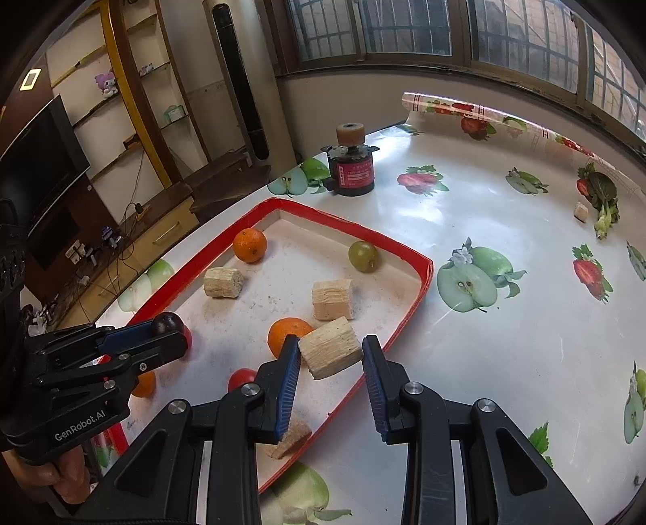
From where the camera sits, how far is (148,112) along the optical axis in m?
1.078

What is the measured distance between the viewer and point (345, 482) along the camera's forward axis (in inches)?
4.73

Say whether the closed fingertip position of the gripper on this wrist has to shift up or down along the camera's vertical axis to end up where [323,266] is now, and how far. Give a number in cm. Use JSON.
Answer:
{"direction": "up", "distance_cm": 4.8}

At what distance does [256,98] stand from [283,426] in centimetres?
187.9

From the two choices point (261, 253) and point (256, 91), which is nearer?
point (261, 253)

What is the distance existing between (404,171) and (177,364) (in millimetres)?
375

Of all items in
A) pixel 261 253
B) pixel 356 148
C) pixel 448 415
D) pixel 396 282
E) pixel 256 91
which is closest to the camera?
pixel 448 415

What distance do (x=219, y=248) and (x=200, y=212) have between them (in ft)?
3.059

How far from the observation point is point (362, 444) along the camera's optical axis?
0.136m

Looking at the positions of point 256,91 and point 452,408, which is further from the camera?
point 256,91

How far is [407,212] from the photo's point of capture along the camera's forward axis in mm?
274

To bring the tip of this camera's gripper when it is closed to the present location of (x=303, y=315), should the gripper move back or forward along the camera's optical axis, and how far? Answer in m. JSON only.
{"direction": "forward", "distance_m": 0.075}

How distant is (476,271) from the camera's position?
0.205m

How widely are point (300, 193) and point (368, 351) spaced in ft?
0.886

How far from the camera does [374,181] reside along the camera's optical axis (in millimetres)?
325

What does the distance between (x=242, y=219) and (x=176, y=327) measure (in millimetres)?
158

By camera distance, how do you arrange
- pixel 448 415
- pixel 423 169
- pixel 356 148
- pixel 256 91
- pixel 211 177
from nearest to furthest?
pixel 448 415 → pixel 356 148 → pixel 423 169 → pixel 211 177 → pixel 256 91

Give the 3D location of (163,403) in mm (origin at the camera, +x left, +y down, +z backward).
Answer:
(148, 112, -164)

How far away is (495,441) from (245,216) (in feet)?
0.938

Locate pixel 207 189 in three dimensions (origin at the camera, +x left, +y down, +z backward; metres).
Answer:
(0.622, -0.454, -1.104)

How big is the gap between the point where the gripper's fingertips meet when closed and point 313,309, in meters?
0.061

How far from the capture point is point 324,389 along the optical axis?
0.538 ft

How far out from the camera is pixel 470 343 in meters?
0.166

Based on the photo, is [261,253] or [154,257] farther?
[154,257]

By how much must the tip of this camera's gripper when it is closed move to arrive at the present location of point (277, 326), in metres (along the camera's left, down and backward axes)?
(0.038, -0.003, -0.040)

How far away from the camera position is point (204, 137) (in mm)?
1554

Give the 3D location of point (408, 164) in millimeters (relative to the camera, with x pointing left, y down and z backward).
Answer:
(-123, -176, -346)
